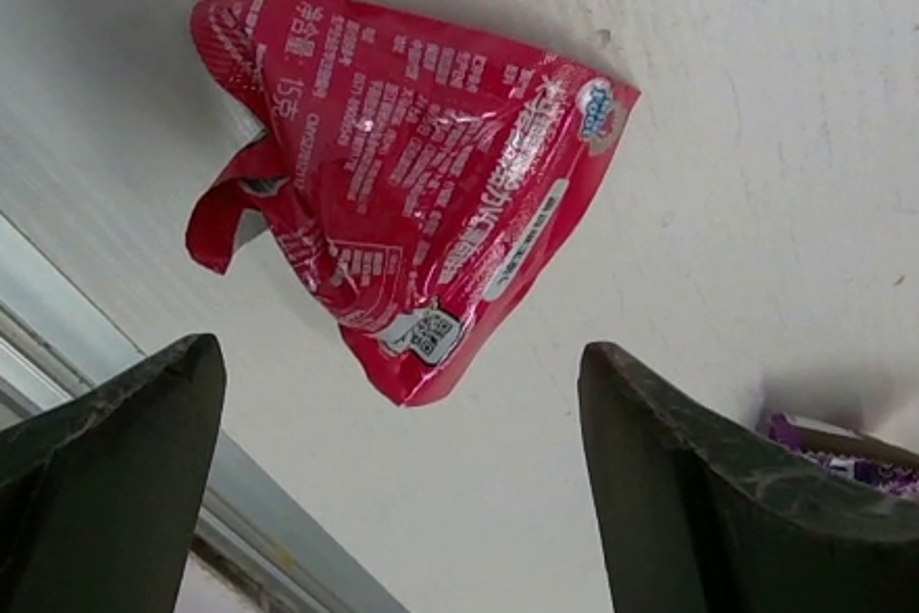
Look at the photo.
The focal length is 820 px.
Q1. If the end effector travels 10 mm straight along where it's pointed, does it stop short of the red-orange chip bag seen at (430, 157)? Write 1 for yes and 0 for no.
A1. 1

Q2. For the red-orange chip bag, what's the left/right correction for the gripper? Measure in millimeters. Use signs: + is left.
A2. -7

